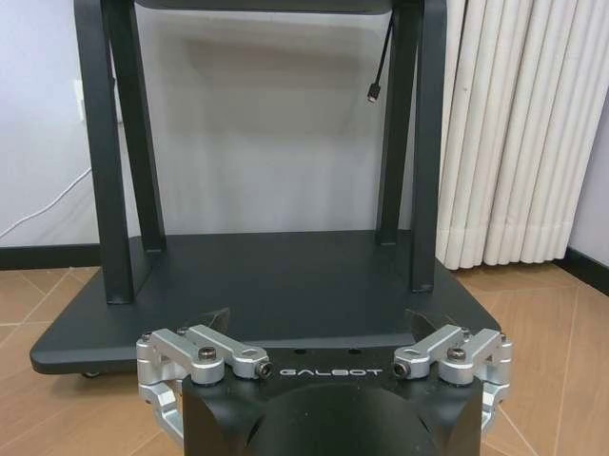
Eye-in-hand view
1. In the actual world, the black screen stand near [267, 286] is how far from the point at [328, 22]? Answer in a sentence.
The distance from the black screen stand near [267, 286] to the point at [328, 22] is 570 mm.
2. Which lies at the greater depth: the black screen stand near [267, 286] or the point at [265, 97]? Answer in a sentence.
Looking at the black screen stand near [267, 286] and the point at [265, 97], the one further back is the point at [265, 97].
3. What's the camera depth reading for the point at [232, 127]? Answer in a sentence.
The range from the camera to the point at [232, 127] is 845 mm.
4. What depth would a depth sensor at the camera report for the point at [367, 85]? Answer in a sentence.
Judging by eye, the point at [367, 85] is 846 mm from the camera.
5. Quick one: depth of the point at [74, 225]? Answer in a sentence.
Measured from the camera, the point at [74, 225] is 883 mm away.
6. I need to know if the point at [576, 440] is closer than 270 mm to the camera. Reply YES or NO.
NO
